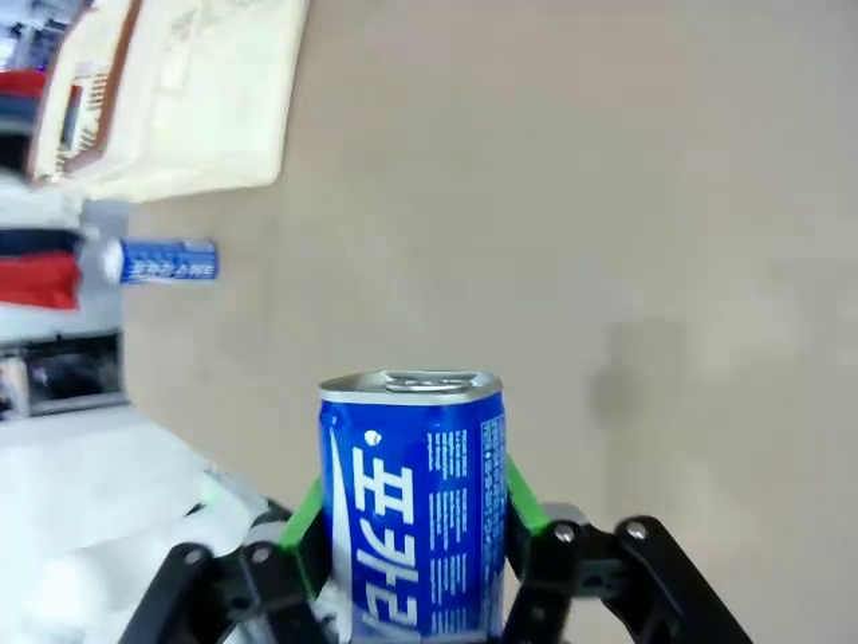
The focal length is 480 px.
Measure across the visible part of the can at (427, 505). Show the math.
Real span ≈ 4.3 cm
Endpoints: (325, 505), (506, 505)
Span in the image = 506 - 325 = 181 px
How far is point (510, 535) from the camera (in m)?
0.116
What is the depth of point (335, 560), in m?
0.108
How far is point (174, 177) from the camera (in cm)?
44.6
